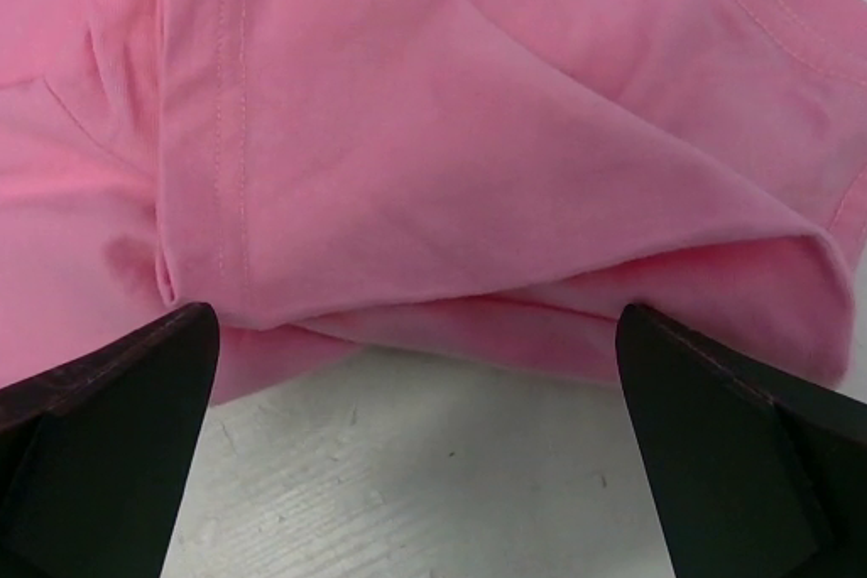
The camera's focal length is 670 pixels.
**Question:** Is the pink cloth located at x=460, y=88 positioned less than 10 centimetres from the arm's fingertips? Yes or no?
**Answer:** Yes.

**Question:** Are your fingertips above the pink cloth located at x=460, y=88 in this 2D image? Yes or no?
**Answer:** No.

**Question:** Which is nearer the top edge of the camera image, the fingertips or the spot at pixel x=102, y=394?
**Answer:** The fingertips.

